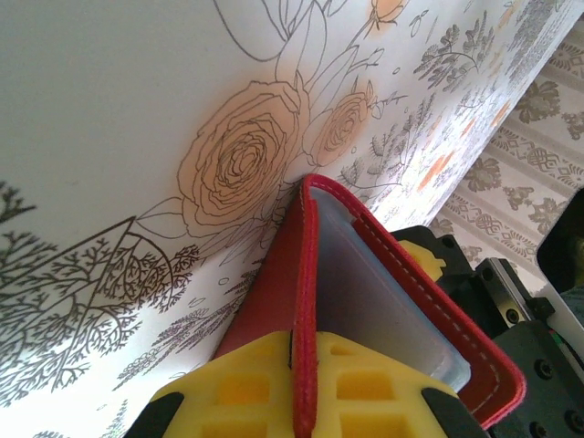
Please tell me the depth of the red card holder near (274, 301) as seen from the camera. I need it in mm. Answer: Around 121 millimeters
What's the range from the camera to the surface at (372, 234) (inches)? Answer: Around 4.2 inches
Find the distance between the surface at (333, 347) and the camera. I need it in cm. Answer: Around 8.0 centimeters
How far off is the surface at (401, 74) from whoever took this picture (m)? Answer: Around 0.122 meters
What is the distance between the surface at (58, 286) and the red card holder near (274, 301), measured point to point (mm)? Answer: Around 70 millimeters
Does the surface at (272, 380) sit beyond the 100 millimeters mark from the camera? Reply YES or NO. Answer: NO
